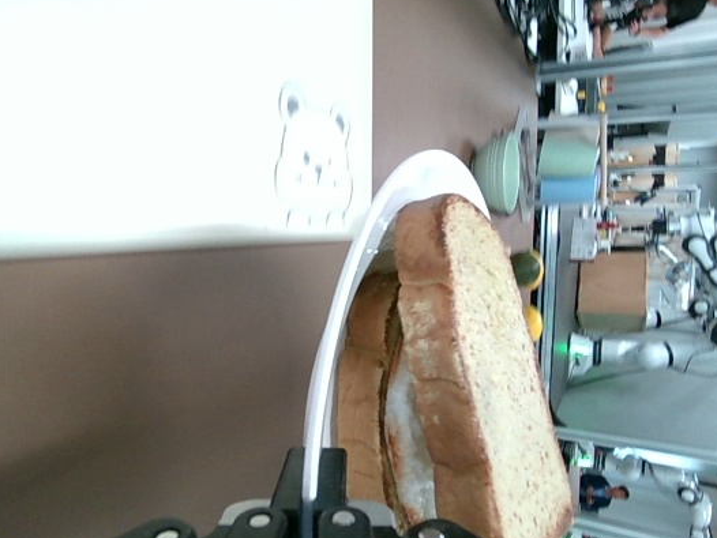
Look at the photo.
Measure how far pixel (105, 30) and the top slice at (480, 371) are from each other. [mm] Format: JSON
Answer: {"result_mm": 219}
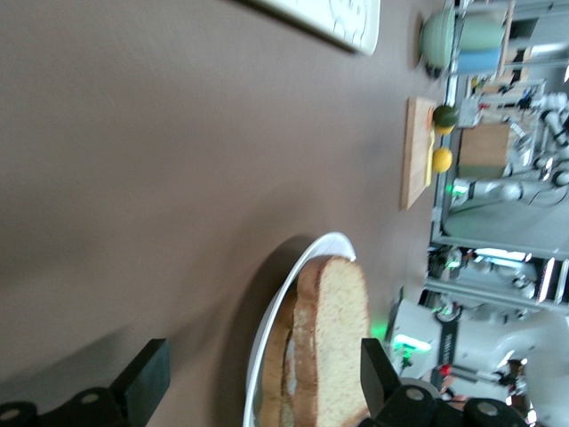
Measure how far the slice at (333, 347) and pixel (34, 70) are from each other. [mm] Format: JSON
Answer: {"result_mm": 248}
